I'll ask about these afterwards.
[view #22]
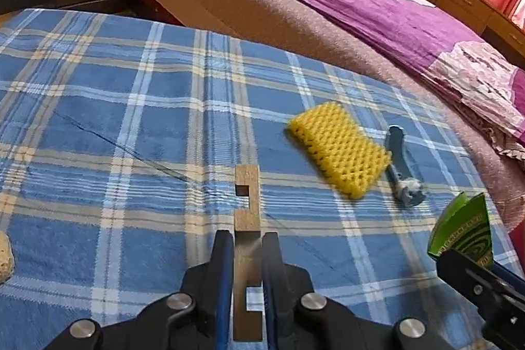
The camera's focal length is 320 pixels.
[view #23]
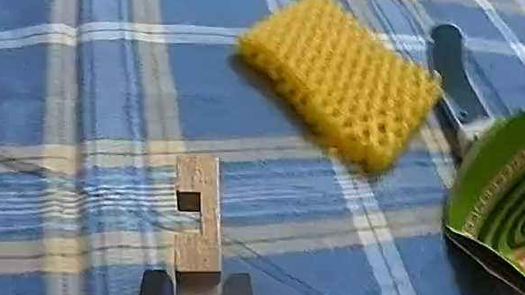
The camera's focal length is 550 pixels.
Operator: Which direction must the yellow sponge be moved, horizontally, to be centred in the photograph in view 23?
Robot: Left
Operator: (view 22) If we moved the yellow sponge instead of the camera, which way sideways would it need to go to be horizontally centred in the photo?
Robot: Left
